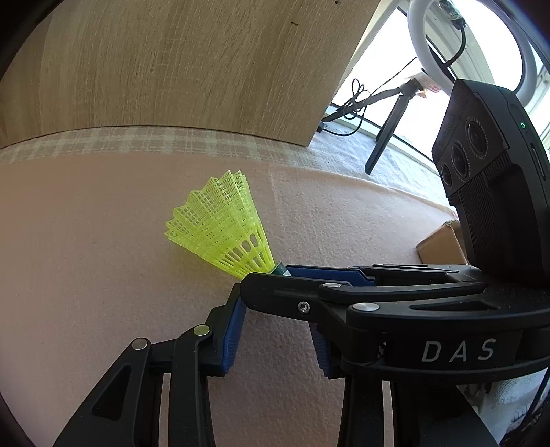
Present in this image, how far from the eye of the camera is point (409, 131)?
19.11 inches

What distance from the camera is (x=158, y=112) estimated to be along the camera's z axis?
0.18 meters

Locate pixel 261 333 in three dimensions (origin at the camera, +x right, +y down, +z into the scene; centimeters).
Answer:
(-1.0, 6.6, 12.9)

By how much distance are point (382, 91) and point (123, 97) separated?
38.6cm

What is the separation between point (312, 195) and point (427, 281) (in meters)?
0.15

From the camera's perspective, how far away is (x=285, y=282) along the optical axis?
90mm

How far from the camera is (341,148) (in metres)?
0.33

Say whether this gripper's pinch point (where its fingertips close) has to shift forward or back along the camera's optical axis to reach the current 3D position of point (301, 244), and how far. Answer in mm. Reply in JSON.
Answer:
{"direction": "forward", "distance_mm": 51}

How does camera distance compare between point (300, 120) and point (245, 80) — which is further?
point (300, 120)

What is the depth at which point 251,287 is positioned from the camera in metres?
0.10

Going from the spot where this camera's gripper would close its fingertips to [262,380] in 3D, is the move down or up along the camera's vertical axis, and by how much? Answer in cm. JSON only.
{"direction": "down", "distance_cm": 5.9}

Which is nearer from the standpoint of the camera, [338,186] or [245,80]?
[245,80]

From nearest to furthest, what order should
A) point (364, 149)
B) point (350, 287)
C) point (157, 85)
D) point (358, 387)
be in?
point (358, 387), point (350, 287), point (157, 85), point (364, 149)

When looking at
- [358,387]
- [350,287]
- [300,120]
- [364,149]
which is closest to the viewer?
[358,387]

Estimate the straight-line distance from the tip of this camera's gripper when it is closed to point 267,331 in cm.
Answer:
3.1

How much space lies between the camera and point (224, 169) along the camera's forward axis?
193mm

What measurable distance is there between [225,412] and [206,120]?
0.888 feet

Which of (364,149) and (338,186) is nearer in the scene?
(338,186)

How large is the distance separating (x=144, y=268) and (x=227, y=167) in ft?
0.40

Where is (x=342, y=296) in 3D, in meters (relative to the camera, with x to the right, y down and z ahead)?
(0.022, 0.020, 0.065)

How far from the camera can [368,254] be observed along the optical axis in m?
0.21

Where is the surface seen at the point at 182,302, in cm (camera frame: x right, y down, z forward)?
(-6.0, 4.3, 12.0)

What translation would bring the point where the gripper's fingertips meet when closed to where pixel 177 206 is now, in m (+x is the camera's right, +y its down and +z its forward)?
(-0.078, -0.057, 0.023)

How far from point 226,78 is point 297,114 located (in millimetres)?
100

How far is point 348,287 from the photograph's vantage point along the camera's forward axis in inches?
2.70

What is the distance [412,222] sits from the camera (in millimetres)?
292

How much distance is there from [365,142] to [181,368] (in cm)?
47.7
